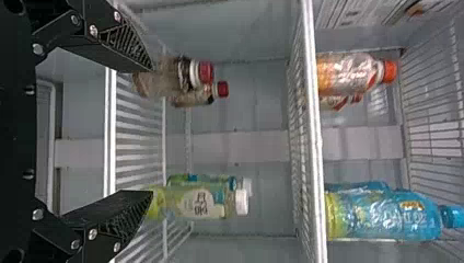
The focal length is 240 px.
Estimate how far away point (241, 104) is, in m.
0.677
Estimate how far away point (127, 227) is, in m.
0.147
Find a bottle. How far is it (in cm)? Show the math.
Pixel: (351, 72)
Edge pixels: (356, 53), (357, 92)
Apparent size = √((357 - 356)² + (92 - 53)²) = 39 px
Real size ≈ 5.8 cm
Distance from the camera = focal length × real size / apparent size = 240 × 5.8 / 39 = 35.7 cm
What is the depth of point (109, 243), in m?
0.129
